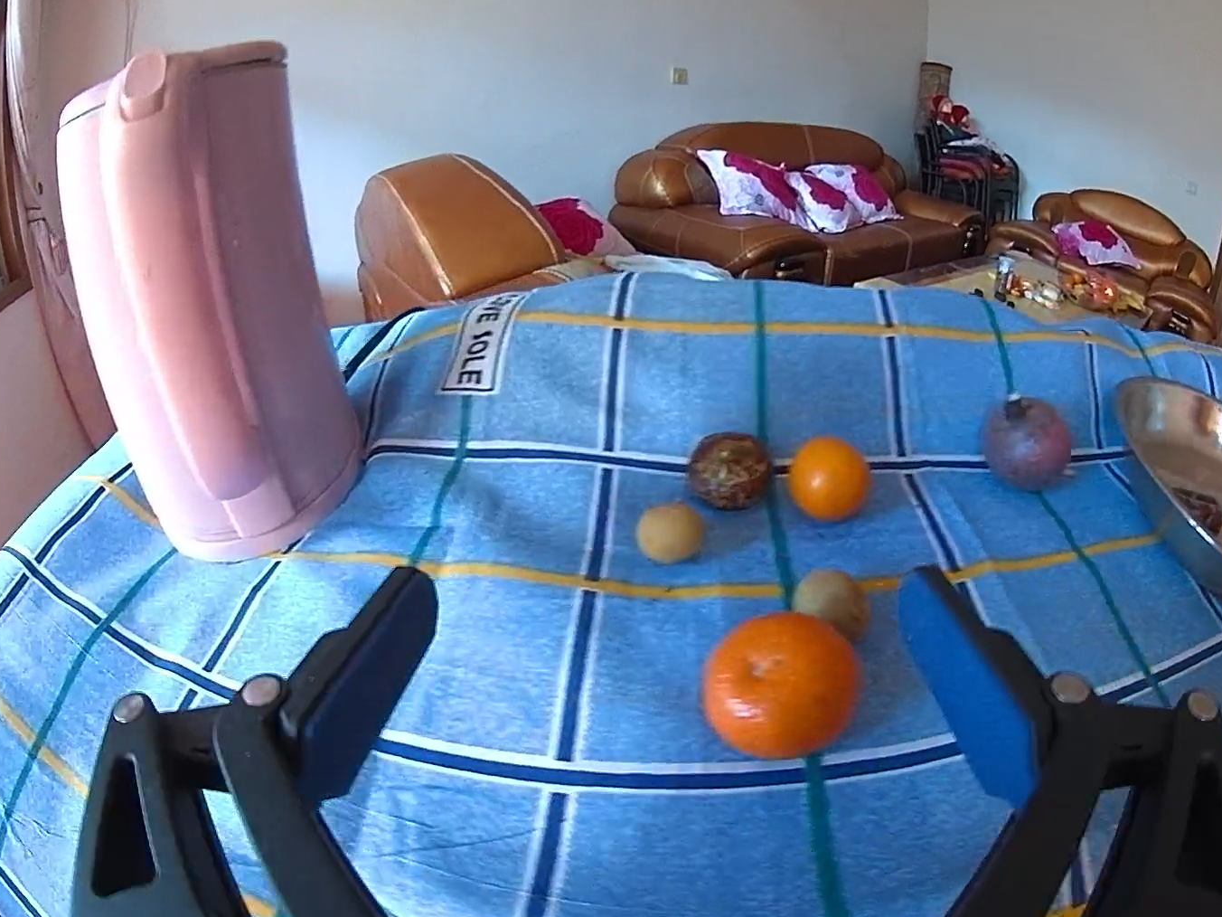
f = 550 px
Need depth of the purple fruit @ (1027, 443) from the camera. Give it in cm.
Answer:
The camera is 23.7cm from the purple fruit @ (1027, 443).
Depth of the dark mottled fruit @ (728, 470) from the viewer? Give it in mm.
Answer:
Roughly 247mm from the viewpoint.
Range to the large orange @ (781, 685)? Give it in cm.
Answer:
Approximately 13.7cm.
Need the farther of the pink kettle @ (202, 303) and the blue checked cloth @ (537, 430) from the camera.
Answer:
Looks like the blue checked cloth.
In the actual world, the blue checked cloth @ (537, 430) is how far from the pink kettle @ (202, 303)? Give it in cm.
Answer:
Around 17.8cm.
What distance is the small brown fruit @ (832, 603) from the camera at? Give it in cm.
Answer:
Depth: 18.5cm.
